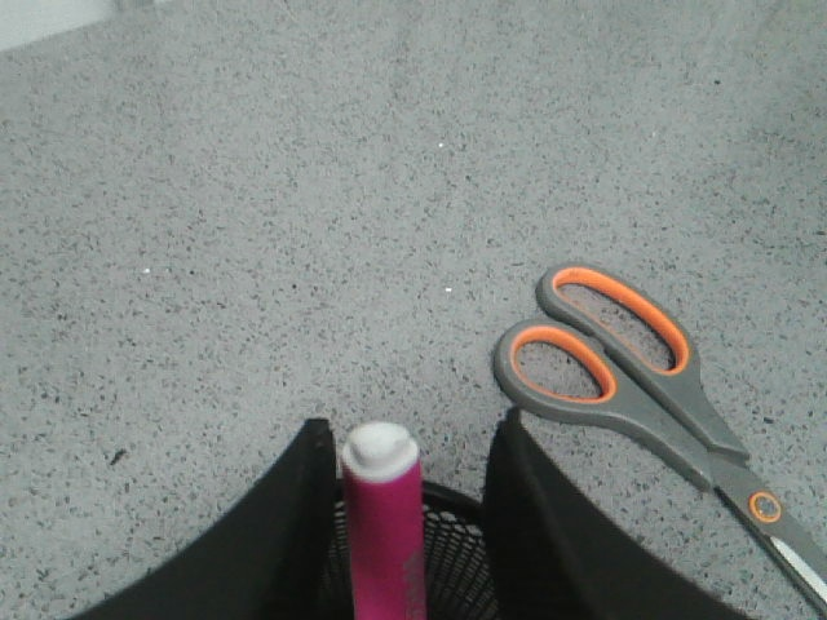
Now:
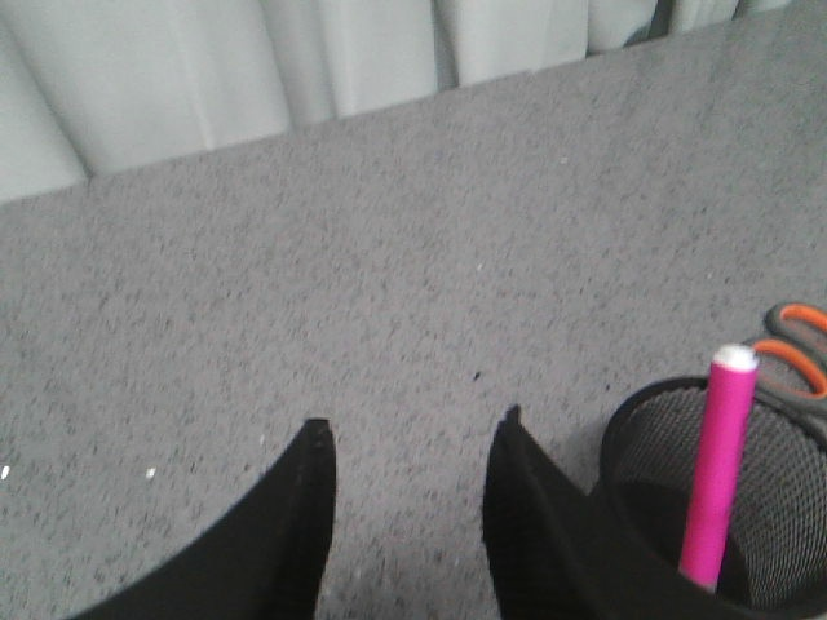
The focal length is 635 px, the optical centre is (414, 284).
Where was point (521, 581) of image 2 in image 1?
on the gripper
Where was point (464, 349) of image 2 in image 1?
[101, 409]
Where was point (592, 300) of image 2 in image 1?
[308, 297]
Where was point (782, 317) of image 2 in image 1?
[555, 287]
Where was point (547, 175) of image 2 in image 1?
[259, 119]
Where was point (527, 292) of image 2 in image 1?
[213, 299]
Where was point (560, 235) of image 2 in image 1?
[270, 205]
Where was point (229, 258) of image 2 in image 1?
out of view
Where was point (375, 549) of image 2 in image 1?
out of view
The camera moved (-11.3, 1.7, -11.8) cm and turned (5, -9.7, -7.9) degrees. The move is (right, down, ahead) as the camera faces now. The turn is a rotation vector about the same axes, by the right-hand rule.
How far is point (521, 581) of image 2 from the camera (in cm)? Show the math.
Same point in image 1: it moves with the camera, so can't triangulate
Depth ≈ 10.2 cm
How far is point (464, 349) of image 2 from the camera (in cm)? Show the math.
Same point in image 1: (101, 409)
Lens distortion: small
With the camera's turn undone = (101, 409) rotated by (-5, 9.7, 7.9) degrees = (204, 422)
Parallax in x = 204 − 464 = -260 px
Pixels from centre = 204 − 414 = -210 px
Depth = (focal length × move right − pixels from centre × move ahead) / parallax = (635 × (-11.3) − (-210) × (-11.8)) / (-260) = (-7175.5 − 2478) / (-260) = -9653.5 / (-260) = 37.1 cm
